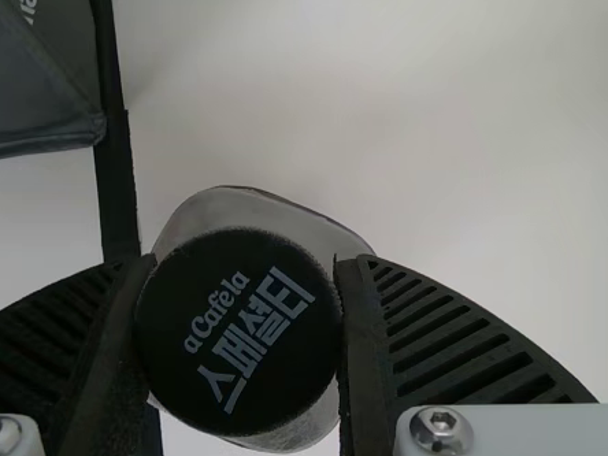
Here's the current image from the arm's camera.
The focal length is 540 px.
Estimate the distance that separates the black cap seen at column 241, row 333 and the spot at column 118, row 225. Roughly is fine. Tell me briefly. roughly 8 in
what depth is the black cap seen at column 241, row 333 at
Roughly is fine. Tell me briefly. About 4 in from the camera.
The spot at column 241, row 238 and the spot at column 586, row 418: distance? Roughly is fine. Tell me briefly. It's about 2 in.
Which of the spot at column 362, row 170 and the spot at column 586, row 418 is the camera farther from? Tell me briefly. The spot at column 362, row 170 is farther.
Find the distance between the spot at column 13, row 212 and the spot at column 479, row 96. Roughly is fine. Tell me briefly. 10 in
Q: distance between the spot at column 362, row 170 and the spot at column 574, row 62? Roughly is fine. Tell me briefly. Roughly 6 in in a straight line.
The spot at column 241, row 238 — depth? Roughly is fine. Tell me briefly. The spot at column 241, row 238 sits about 4 in away.
